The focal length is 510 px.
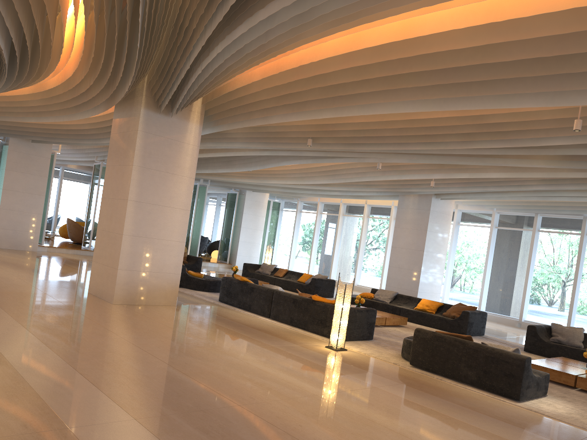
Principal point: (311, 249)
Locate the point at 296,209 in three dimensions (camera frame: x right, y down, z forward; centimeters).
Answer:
(-70, -187, 2384)

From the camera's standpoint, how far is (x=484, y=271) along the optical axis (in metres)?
16.4

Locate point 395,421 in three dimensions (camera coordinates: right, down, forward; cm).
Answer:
(81, 166, 487)

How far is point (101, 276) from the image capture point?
9523 millimetres

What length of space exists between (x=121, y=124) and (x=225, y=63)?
3.84 meters

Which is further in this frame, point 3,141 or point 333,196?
point 333,196

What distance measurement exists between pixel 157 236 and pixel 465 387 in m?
5.99

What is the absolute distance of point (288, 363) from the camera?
21.6 ft

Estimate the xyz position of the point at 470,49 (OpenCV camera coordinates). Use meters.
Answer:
(1.73, -2.18, 5.53)

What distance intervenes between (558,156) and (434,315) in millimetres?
4937

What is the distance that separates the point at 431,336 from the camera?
7222mm

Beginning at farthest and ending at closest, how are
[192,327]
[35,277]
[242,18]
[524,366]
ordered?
[35,277] → [192,327] → [524,366] → [242,18]

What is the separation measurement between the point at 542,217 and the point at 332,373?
458 inches

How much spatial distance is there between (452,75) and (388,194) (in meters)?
10.4

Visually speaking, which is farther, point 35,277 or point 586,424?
point 35,277

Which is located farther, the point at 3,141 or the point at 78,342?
the point at 3,141

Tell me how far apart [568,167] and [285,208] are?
16.7 meters

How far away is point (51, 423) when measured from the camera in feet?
12.1

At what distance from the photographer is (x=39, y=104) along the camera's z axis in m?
11.3

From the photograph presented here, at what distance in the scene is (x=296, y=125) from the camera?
10069 millimetres

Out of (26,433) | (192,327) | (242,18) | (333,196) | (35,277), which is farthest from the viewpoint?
(333,196)

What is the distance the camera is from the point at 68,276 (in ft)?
39.0

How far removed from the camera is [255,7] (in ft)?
15.2
